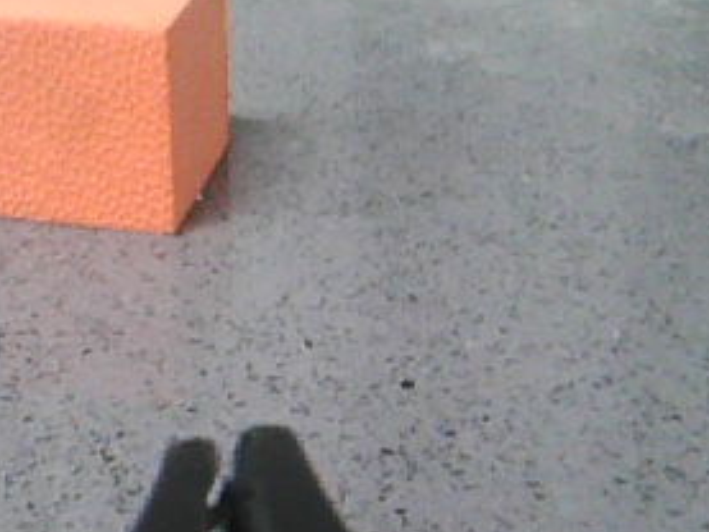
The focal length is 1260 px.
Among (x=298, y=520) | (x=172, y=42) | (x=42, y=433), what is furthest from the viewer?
(x=172, y=42)

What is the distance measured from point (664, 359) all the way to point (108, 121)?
0.150 metres

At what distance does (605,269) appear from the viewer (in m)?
0.333

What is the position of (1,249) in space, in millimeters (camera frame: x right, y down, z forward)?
(-95, -4, 333)

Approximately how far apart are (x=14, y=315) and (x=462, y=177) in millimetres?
142

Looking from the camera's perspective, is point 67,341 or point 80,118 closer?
point 67,341

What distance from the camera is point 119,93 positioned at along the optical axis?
12.77 inches

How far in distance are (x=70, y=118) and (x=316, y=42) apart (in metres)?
0.171

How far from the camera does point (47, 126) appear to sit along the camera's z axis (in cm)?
33.2

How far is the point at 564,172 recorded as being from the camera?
383 mm

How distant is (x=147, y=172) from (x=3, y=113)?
0.042 m

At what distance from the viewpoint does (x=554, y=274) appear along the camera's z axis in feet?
1.081

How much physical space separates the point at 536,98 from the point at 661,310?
0.447ft

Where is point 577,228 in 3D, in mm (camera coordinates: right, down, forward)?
(60, -10, 352)

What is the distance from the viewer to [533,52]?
0.474 meters

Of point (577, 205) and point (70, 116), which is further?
point (577, 205)

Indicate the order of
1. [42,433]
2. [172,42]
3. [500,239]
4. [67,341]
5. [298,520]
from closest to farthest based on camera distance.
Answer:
[298,520] → [42,433] → [67,341] → [172,42] → [500,239]

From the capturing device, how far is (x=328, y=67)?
45.8cm

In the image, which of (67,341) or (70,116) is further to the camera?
(70,116)

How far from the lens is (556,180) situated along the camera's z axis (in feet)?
1.240

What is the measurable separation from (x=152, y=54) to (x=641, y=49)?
227 mm

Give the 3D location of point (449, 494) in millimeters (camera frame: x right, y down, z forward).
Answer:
(18, 45, 253)

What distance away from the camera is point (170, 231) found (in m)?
0.342
